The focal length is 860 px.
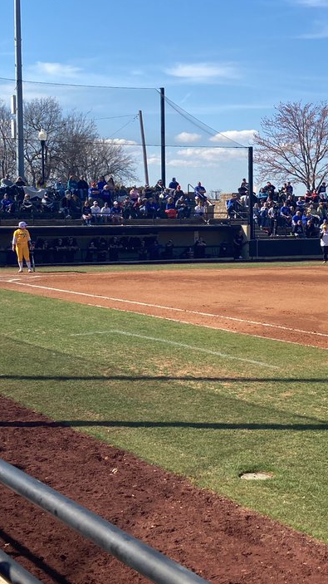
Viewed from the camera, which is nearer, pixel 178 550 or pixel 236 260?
pixel 178 550

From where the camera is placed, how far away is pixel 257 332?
52.6 ft

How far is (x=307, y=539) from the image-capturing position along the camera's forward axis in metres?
5.67

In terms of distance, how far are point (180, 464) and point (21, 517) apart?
170 cm

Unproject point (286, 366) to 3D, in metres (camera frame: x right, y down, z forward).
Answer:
(1.76, 1.08, 12.35)

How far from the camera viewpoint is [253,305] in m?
20.4

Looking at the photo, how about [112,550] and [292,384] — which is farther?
[292,384]

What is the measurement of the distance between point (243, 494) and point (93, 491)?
46.0 inches

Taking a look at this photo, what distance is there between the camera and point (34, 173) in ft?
201

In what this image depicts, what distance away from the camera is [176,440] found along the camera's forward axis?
8.27m

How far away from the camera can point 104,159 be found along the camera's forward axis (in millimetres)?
55564

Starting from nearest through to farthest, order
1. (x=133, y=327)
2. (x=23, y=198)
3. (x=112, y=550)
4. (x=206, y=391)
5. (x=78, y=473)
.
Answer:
(x=112, y=550), (x=78, y=473), (x=206, y=391), (x=133, y=327), (x=23, y=198)

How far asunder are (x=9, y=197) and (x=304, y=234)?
15.0 m

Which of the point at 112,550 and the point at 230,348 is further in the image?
the point at 230,348

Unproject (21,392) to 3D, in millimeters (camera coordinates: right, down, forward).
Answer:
(-1744, 1226, 10654)

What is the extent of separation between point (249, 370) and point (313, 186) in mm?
61437

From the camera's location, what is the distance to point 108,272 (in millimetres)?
32048

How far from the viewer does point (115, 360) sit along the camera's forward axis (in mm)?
12973

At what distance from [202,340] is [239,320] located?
3.03 meters

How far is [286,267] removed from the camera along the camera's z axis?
3536cm

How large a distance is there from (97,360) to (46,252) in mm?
25357

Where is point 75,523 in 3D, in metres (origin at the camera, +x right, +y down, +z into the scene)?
(-0.29, 0.75, 2.84)

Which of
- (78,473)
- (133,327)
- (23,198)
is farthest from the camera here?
(23,198)
